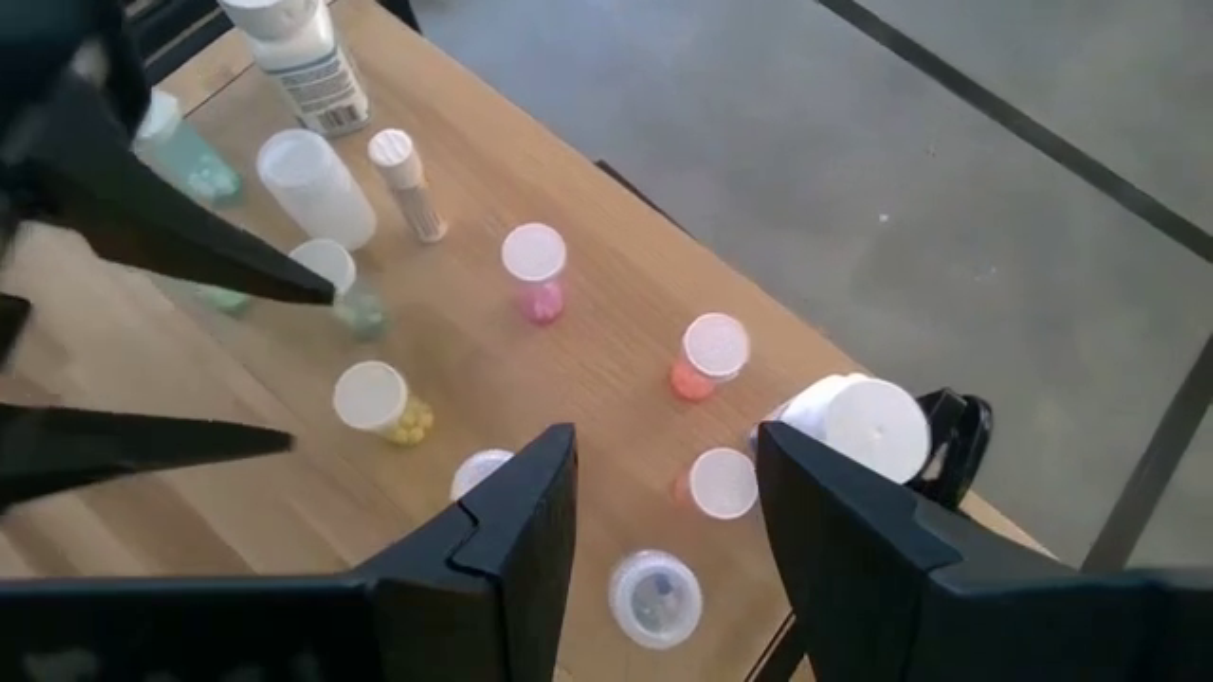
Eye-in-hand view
If each object's y is its pixel distance from the top edge of the image, which is nearer zero, the white cap @ (654, 597) or the white jar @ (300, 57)?
The white jar

Reading across the image the way English is read, which one comes later, the white cap @ (654, 597) or the white jar?
The white cap

Seen through the back of a slide of this image, which side holds the white jar, right or left?
Right

